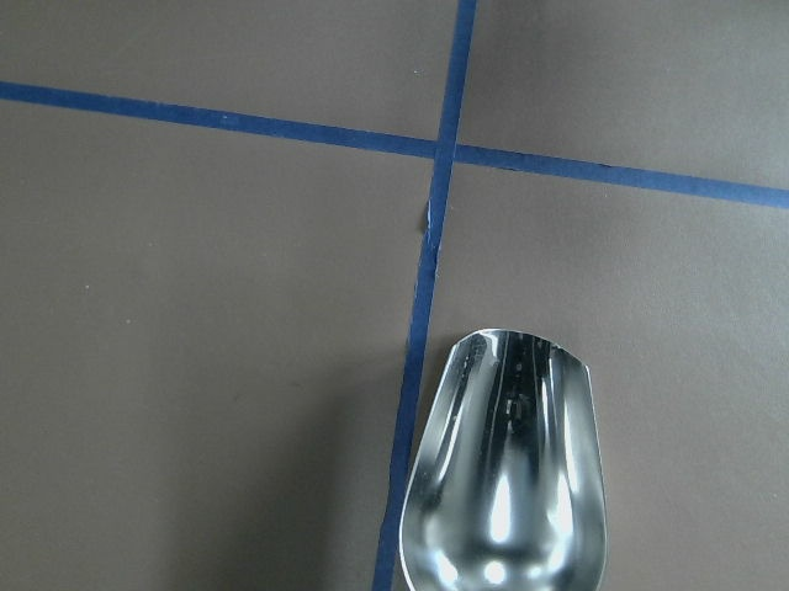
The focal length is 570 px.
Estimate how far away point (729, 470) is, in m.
0.305
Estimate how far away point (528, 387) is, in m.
0.295
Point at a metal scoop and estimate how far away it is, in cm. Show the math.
Pixel: (506, 507)
Endpoints: (416, 460), (599, 460)
Apparent size = 599 − 416 = 183 px
True size ≈ 9.4 cm
Distance from the camera = focal length × true size ÷ apparent size = 570 × 9.4 ÷ 183 = 29.3 cm
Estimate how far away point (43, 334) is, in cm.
31.0
